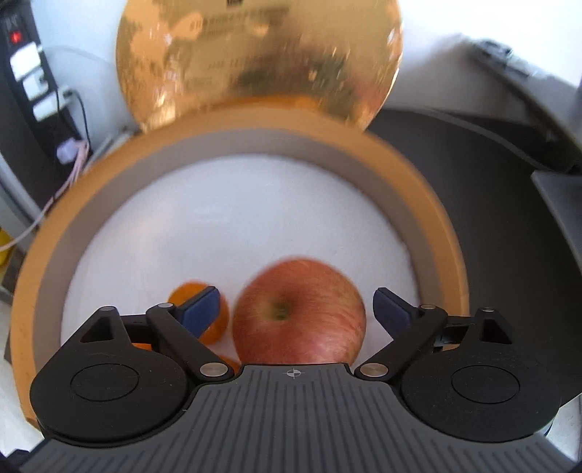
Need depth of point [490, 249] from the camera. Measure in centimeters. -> 22.8 cm.
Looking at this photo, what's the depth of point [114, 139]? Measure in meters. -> 0.401 m.
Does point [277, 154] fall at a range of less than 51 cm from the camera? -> Yes.
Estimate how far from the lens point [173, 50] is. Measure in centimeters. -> 25.2 cm.
